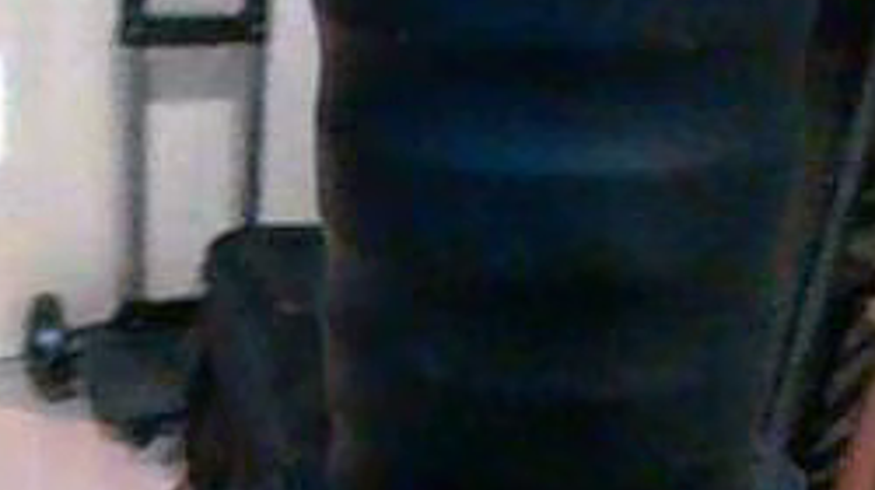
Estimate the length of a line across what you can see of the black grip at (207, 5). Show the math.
Actual size ≈ 14.1 cm
Endpoints: (120, 5), (267, 5)
Size in pixels = 267 - 120 = 147 px
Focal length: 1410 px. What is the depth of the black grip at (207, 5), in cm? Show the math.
Depth = focal length * actual size / size in pixels = 1410 * 14.1 / 147 = 135.2 cm
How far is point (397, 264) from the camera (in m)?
0.067
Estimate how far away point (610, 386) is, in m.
0.065
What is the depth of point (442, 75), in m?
0.063
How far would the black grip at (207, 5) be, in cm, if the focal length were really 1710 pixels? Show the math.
Depth = focal length * actual size / size in pixels = 1710 * 14.1 / 147 = 164.0 cm
